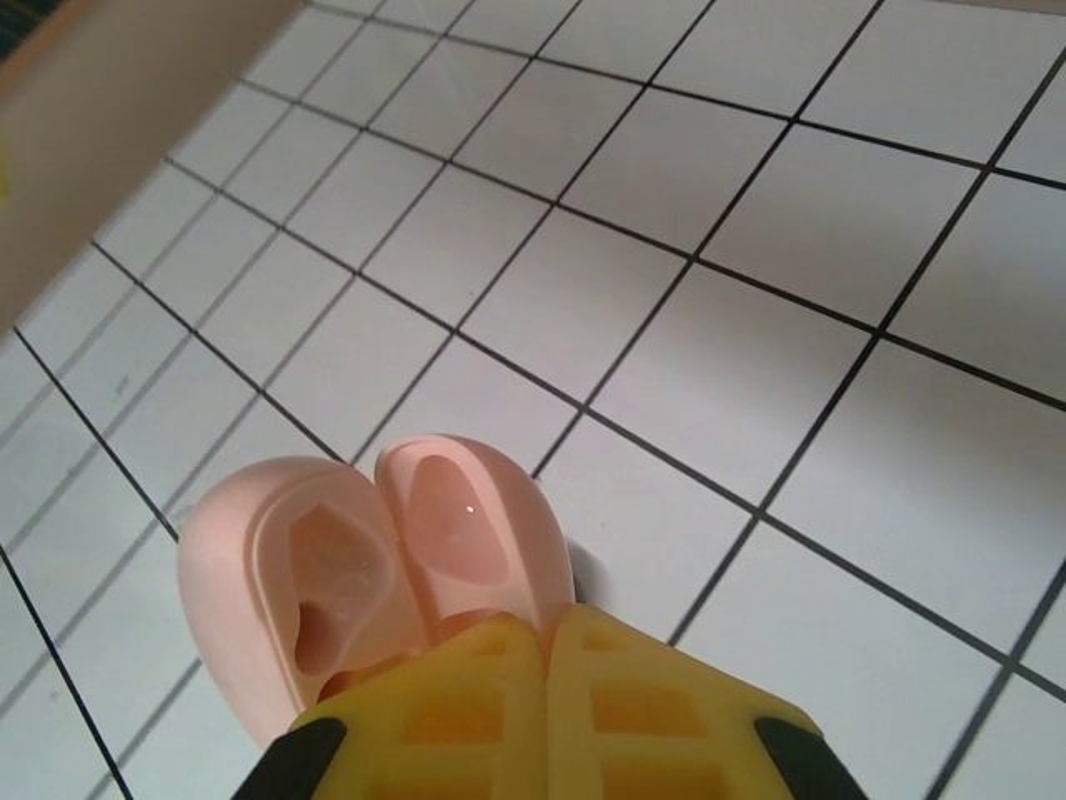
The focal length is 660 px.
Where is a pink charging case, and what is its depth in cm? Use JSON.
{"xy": [323, 575], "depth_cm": 8.6}
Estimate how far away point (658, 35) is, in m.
0.429
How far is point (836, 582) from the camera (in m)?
0.262
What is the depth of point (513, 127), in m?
0.443
